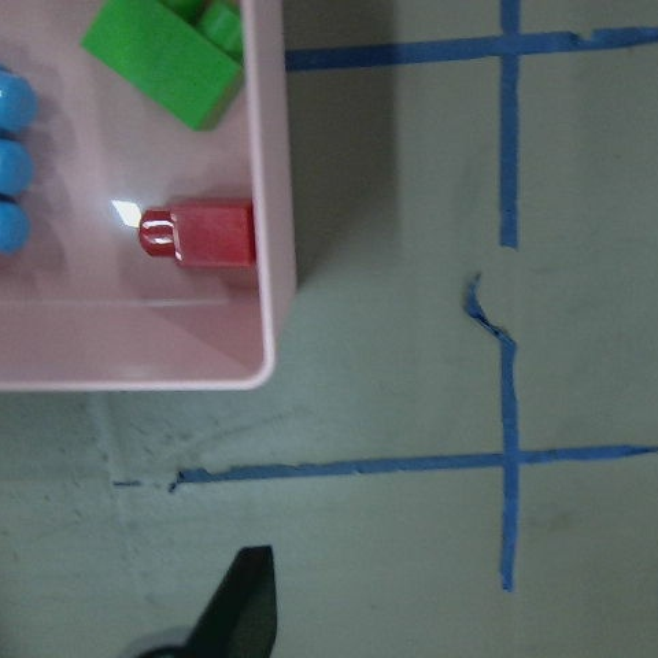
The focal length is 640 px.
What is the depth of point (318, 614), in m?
0.44
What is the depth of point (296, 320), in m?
0.37
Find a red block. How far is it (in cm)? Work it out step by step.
Pixel: (200, 232)
Edge pixels: (197, 200), (197, 266)
Span in pixels = 266 - 200 = 66 px
Physical span: about 3.3 cm
Distance = focal length * physical span / span in pixels = 640 * 3.3 / 66 = 32.0 cm
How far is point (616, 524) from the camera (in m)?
0.41
